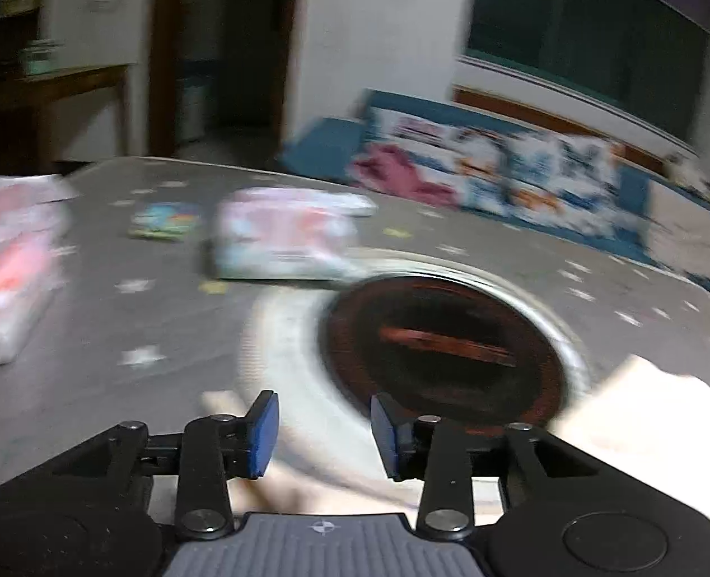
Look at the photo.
In this image, the depth of the spot at pixel [164, 21] is roughly 5.8 ft.
The distance separating the spot at pixel [469, 456] and the spot at pixel [514, 206] is roughly 6.1 ft.
From where the picture was taken, the spot at pixel [40, 395] is about 0.7 ft away.
The distance between the camera and the spot at pixel [583, 173] comes out to 5.6 ft.
Depth-wise, of the spot at pixel [183, 119] and the spot at pixel [469, 456], the nearer is the spot at pixel [469, 456].
In this image, the depth of the spot at pixel [86, 206] is roughly 1.5 ft.
From the spot at pixel [183, 119] to the spot at pixel [164, 21] it is 3.6 ft.
A string stretched from the spot at pixel [40, 395] to the spot at pixel [583, 173] would measure 6.9 ft.
